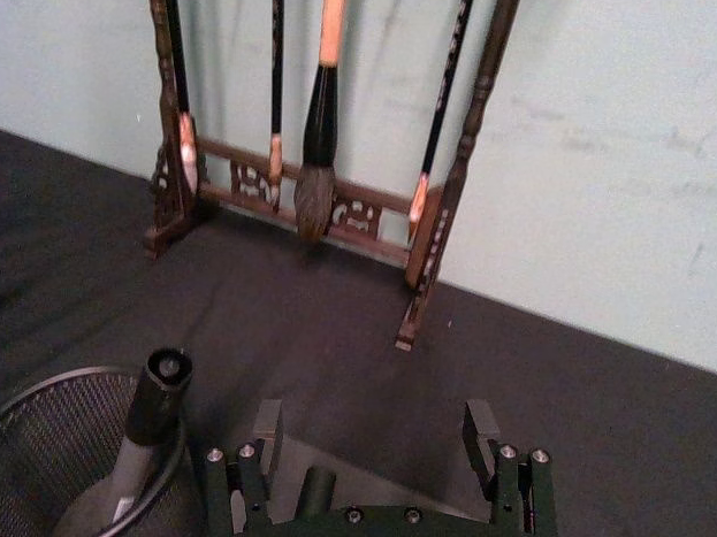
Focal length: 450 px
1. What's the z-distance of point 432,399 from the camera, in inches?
Around 13.3 in
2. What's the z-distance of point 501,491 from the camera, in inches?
Around 4.9 in
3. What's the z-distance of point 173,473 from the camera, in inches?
Around 7.0 in
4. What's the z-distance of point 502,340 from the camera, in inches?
Around 15.5 in
